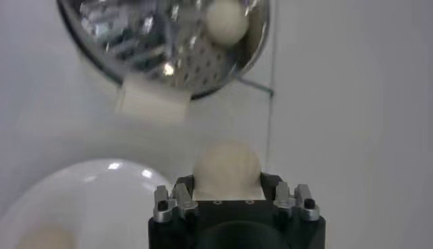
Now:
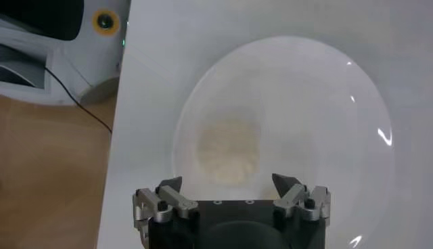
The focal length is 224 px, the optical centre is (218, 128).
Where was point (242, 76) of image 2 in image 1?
[60, 190]
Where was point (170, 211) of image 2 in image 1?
on the gripper
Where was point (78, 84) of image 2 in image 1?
out of view
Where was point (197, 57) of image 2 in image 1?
[21, 175]
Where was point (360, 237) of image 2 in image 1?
out of view
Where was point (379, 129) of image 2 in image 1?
hidden
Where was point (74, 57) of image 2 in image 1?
out of view
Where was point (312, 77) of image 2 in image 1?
[124, 183]
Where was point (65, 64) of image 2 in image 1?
out of view
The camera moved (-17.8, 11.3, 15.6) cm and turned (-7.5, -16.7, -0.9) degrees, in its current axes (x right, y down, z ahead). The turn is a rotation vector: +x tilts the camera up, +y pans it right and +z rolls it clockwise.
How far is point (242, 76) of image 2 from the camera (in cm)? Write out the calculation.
In image 1: (60, 190)
Lens distortion: small
Corrected for the turn = (60, 190) rotated by (7.5, 16.7, 0.9) degrees = (145, 151)
Disparity in x = 145 - 242 = -97 px
Pixels from centre = 145 - 218 = -73 px
Depth = (focal length × move right - pixels from centre × move ahead) / disparity = (224 × (-17.8) - (-73) × 15.6) / (-97) = (-3987.2 - (-1138.8)) / (-97) = -2848.4 / (-97) = 29.4 cm
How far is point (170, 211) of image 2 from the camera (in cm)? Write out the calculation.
In image 1: it moves with the camera, so can't triangulate
Depth by eye ≈ 14.6 cm
